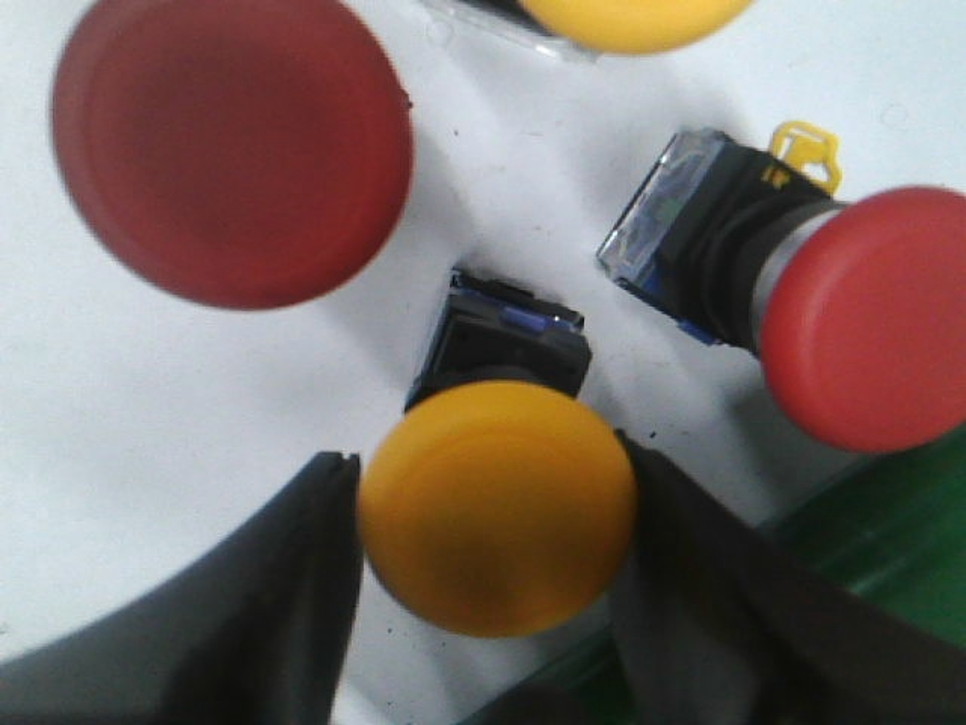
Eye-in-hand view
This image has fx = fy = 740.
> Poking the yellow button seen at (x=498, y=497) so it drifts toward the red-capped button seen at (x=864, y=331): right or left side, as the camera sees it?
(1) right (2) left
(2) left
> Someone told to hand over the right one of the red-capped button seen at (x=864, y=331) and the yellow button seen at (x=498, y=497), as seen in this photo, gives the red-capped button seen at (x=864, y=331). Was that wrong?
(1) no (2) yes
(1) no
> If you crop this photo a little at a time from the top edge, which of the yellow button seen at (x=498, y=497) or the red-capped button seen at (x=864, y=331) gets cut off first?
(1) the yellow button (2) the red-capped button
(2) the red-capped button
